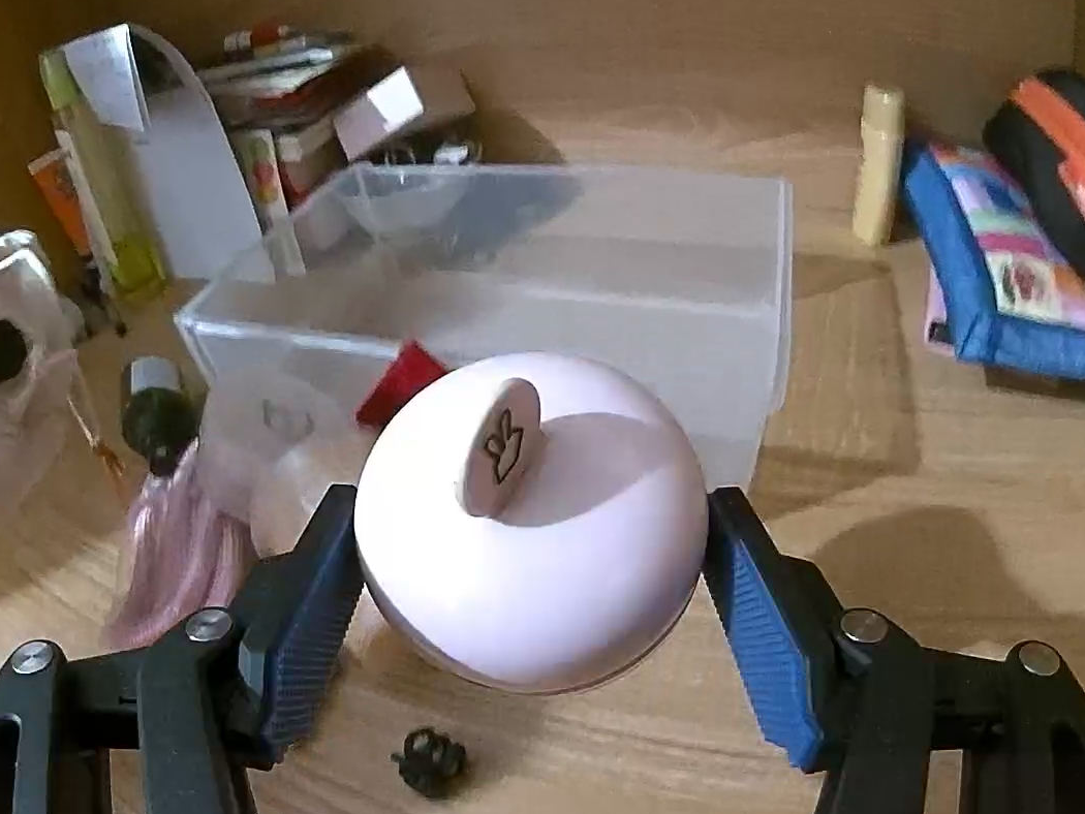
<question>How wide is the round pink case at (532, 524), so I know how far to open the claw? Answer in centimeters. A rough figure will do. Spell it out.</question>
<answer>six centimetres</answer>
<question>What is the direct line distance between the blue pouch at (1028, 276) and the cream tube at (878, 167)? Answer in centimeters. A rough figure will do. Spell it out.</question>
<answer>thirteen centimetres</answer>
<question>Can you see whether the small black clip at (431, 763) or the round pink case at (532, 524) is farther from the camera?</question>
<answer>the small black clip</answer>
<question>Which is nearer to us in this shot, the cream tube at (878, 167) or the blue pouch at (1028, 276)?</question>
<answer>the blue pouch</answer>
